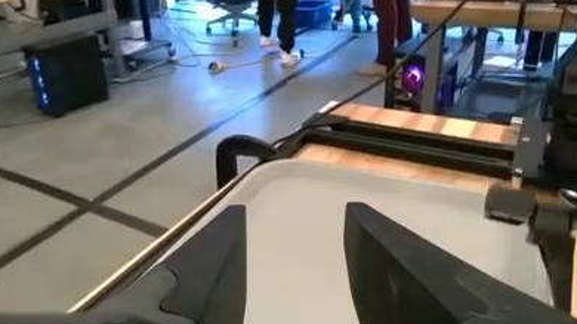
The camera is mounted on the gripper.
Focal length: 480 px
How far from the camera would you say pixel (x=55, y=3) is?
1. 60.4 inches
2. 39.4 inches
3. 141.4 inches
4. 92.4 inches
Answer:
3
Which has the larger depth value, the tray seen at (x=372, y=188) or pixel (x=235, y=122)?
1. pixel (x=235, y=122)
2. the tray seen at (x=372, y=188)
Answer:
1
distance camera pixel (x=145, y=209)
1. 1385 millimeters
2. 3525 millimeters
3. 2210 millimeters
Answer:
3
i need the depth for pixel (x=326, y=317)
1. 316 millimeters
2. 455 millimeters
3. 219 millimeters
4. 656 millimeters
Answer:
2
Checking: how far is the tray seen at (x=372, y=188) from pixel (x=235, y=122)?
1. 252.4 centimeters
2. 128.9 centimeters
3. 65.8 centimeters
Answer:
1
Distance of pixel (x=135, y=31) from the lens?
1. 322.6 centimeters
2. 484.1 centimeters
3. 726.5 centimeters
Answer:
2
